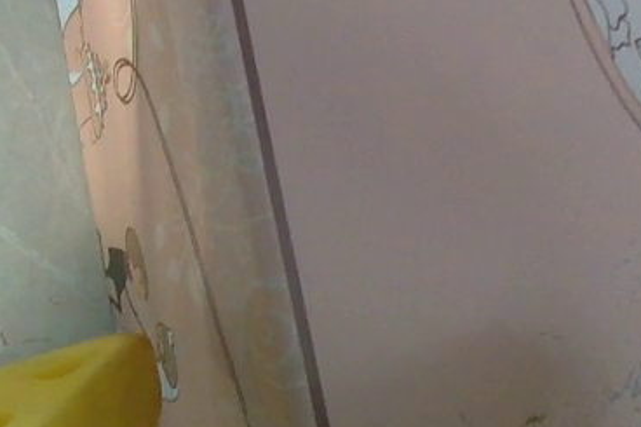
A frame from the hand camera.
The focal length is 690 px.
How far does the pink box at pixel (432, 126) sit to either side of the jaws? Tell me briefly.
Maybe 0.3cm to the right.
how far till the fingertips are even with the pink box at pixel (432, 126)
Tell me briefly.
Looks like 1.4cm.
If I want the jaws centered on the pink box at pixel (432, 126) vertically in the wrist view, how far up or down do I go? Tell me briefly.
About 3.0cm up.
